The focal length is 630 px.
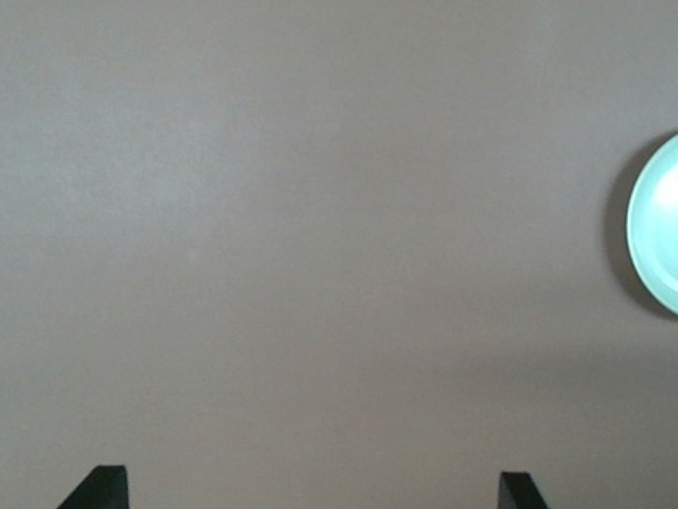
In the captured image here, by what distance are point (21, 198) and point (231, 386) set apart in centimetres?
28.0

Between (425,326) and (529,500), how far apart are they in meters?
0.51

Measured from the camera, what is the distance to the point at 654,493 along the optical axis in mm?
643

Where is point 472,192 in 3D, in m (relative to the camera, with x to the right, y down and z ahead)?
(0.133, -0.062, 0.625)

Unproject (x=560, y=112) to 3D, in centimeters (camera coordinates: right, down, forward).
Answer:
(22.0, -14.1, 61.9)

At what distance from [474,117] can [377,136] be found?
3.86 inches

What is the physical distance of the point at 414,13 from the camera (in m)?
0.61

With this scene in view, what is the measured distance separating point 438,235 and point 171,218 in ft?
0.88

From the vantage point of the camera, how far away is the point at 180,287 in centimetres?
63.5

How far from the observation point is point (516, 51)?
24.23 inches

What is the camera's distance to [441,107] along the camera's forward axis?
2.033 feet

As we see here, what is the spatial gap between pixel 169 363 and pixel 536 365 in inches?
14.70

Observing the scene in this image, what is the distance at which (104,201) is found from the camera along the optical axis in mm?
629

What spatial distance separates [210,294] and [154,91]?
8.13 inches

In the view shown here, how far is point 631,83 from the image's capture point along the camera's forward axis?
61.6 cm

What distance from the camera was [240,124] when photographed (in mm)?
623

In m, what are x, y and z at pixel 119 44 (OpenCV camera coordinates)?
(-0.214, -0.205, 0.619)

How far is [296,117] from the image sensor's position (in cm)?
62.2
